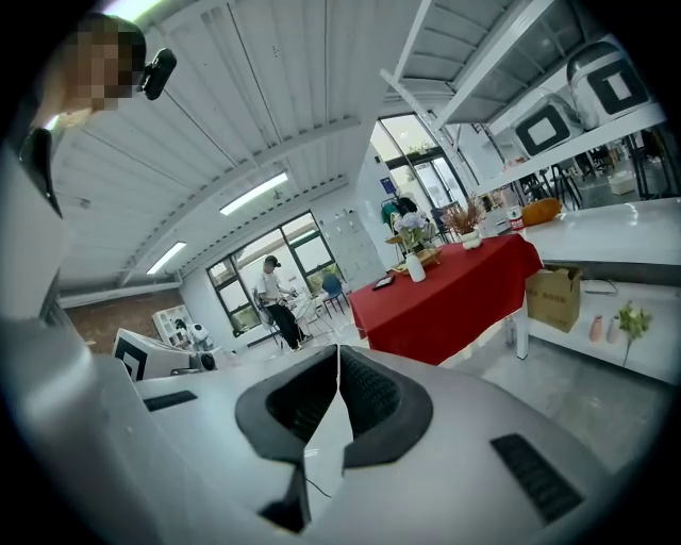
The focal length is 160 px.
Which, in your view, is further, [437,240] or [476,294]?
[437,240]

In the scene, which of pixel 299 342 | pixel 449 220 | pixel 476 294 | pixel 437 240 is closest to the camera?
pixel 476 294

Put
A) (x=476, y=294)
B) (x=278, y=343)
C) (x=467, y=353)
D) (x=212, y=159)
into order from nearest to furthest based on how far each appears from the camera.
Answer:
1. (x=476, y=294)
2. (x=467, y=353)
3. (x=212, y=159)
4. (x=278, y=343)

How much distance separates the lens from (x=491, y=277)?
48.2 centimetres

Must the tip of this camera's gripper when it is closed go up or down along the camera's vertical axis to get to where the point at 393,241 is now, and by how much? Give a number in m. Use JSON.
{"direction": "up", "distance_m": 0.202}

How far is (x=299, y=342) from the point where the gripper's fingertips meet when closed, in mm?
2840

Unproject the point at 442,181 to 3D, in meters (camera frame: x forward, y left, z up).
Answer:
(4.134, -3.095, 2.699)

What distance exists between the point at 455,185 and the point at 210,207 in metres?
6.310

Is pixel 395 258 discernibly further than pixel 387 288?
Yes

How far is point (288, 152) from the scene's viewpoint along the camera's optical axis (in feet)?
6.328

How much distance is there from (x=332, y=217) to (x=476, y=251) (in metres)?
3.438

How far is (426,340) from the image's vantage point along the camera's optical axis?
47.7 centimetres

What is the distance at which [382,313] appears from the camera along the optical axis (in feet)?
1.788

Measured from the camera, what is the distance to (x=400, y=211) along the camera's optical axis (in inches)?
140.86

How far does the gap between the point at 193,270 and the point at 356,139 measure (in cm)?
526.4

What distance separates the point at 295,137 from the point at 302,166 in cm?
80.0

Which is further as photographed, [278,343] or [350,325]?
[278,343]

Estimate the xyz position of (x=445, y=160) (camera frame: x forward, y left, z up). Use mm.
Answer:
(4042, -3314, 3481)

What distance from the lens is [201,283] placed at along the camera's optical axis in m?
3.692

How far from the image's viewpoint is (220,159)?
157.5 centimetres

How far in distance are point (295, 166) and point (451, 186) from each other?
4526mm

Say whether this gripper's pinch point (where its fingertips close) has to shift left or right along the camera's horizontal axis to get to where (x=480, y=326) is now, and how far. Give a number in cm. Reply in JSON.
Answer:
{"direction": "right", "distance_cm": 53.4}

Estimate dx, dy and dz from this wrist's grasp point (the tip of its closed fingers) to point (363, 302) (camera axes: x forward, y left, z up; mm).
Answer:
(657, -112, -110)

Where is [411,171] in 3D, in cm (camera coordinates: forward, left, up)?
(413.9, -206.5, 288.2)

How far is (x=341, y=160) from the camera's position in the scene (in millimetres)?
3012

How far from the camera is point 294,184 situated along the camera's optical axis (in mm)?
3167

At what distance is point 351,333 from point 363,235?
209.8 cm
